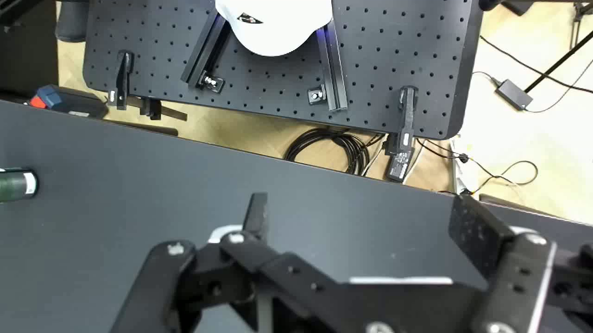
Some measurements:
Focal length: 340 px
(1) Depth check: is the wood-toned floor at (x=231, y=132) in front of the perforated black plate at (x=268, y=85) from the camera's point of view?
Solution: Nope.
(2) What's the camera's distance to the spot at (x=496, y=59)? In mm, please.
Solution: Approximately 1234 mm.
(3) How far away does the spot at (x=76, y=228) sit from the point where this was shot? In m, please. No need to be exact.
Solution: Approximately 0.67 m.
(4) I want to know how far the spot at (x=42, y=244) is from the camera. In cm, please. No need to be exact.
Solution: Approximately 68 cm.
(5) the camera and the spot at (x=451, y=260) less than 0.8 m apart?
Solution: Yep.
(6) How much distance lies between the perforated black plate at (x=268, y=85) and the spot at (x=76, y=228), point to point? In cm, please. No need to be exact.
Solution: Approximately 47 cm.
